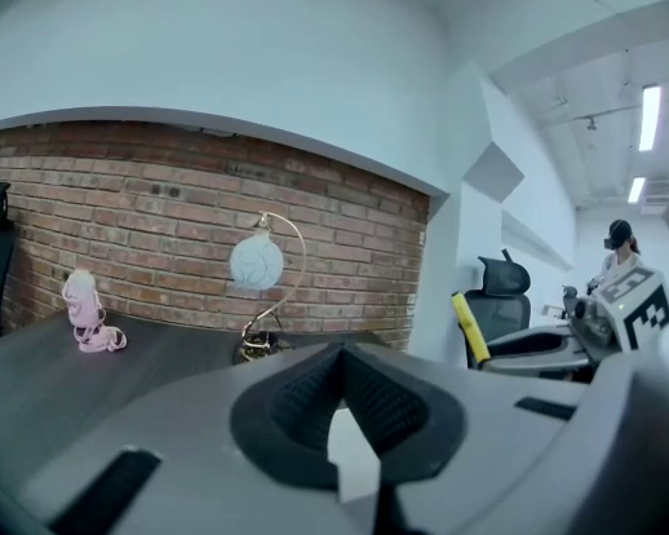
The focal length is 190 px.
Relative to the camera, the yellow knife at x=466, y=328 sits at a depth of 0.167 m.
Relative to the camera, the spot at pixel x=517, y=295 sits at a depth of 0.690 m.
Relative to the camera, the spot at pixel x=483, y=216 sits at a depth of 0.778 m.
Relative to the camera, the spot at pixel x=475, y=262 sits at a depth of 0.775 m.
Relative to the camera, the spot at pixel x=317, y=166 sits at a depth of 0.674 m.
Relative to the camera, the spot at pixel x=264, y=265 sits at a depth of 0.430 m.
